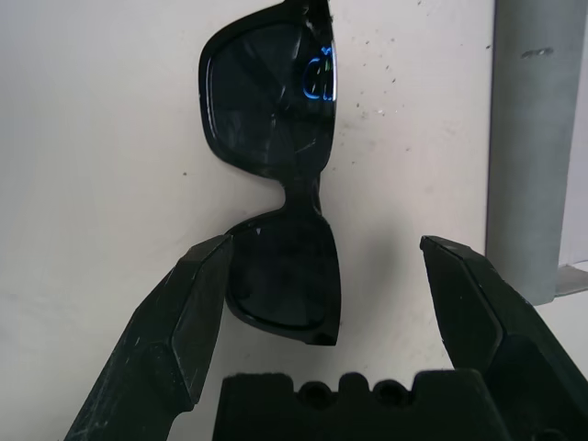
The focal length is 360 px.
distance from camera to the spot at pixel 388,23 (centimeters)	14.5
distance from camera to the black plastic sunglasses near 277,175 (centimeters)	14.5
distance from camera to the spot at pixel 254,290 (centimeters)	15.6
